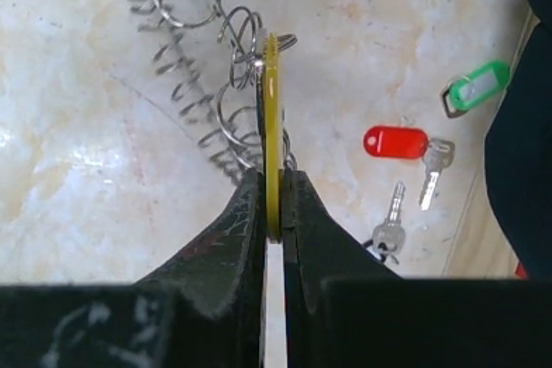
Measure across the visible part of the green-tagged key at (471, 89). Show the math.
True size: about 5.5 cm
Opposite edges: (445, 105), (508, 68)
Apparent size = sqrt((508 - 445)^2 + (105 - 68)^2) = 73 px
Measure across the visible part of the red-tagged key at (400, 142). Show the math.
True size: about 4.7 cm
Opposite edges: (363, 140), (427, 144)
Apparent size = sqrt((427 - 363)^2 + (144 - 140)^2) = 64 px
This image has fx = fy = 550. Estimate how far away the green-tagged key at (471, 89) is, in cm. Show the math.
Depth = focal length * true size / apparent size = 550 * 5.5 / 73 = 41.4 cm
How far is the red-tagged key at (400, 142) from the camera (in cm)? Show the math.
Depth = focal length * true size / apparent size = 550 * 4.7 / 64 = 40.4 cm
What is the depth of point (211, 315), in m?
0.042
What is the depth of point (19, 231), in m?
0.332
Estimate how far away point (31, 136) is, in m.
0.324
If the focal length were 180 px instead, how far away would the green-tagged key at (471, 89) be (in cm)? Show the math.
Depth = focal length * true size / apparent size = 180 * 5.5 / 73 = 13.6 cm
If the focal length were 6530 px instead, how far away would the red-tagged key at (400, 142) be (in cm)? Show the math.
Depth = focal length * true size / apparent size = 6530 * 4.7 / 64 = 479.5 cm
